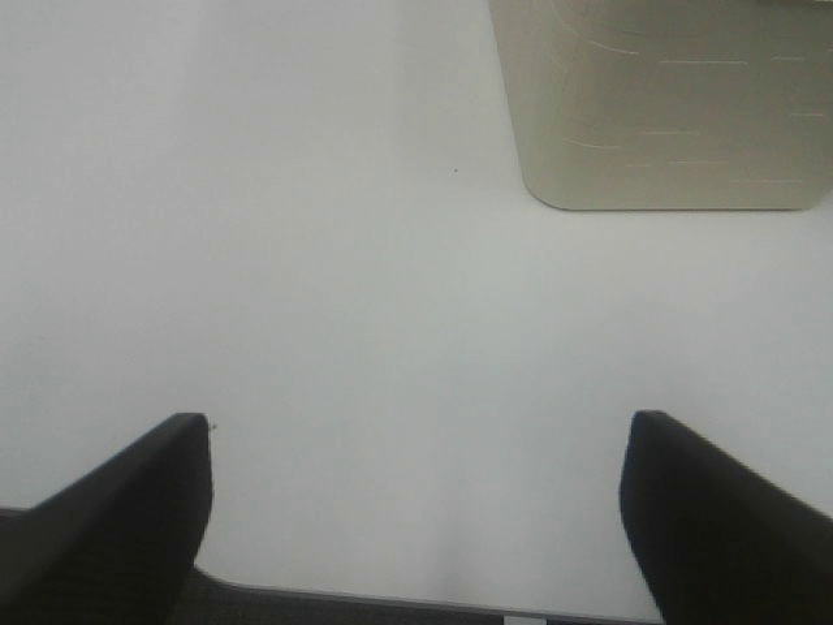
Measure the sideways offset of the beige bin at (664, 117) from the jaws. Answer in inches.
right: 5.0 in
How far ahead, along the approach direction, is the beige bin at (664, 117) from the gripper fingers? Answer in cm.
23.2 cm
